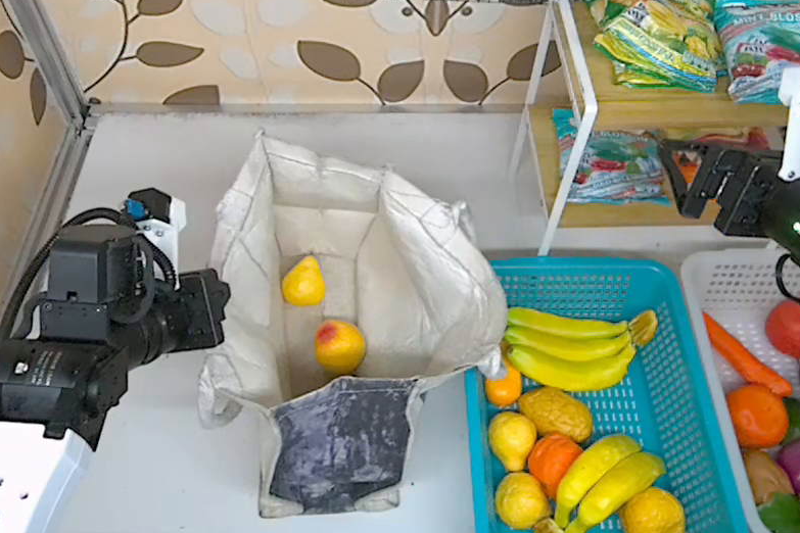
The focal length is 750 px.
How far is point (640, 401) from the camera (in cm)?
91.5
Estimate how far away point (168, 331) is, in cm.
62.7
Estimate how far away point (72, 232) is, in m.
0.553
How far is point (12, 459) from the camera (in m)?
0.463
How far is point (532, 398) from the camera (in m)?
0.878
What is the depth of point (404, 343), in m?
0.908
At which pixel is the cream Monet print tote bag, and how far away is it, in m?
(417, 273), 0.847 m
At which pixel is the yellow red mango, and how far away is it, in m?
(340, 346), 0.906 m
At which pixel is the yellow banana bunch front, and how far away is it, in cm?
(606, 475), 78.6 cm
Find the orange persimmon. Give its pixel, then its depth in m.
(552, 456), 0.814 m
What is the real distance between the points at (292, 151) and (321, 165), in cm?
3.5
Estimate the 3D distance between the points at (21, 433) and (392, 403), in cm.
33.3
